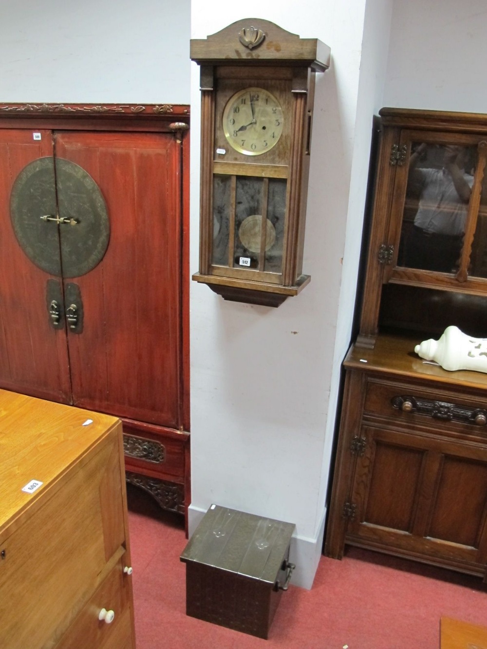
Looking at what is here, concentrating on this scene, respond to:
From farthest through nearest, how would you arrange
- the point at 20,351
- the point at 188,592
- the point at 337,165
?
the point at 20,351, the point at 188,592, the point at 337,165

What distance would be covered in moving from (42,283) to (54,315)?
0.44 feet

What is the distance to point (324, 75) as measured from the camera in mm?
1387

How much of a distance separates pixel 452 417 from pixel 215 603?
1.02 metres

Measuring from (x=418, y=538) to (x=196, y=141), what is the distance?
5.28 feet

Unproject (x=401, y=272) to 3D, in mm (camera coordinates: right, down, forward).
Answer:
(570, -189, 1850)

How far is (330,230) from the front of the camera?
1.50 meters

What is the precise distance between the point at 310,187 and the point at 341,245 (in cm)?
19

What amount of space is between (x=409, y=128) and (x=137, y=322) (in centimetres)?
117

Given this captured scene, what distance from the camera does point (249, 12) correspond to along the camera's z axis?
1.38m

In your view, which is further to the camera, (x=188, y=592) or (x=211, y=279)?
(x=188, y=592)

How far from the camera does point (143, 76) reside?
202cm

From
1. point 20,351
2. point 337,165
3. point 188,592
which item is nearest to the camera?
point 337,165

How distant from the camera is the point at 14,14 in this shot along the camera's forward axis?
2.12 m

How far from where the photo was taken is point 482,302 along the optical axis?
201 centimetres

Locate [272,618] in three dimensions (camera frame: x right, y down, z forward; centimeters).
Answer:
(10, 100, 174)

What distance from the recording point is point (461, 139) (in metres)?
1.68

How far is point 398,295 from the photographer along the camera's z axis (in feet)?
6.93

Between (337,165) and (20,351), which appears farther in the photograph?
(20,351)

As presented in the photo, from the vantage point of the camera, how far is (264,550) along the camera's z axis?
5.65ft

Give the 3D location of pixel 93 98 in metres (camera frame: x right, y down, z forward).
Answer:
(-0.62, -0.93, 2.11)

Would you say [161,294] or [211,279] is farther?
[161,294]

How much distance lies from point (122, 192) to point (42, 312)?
0.61 m
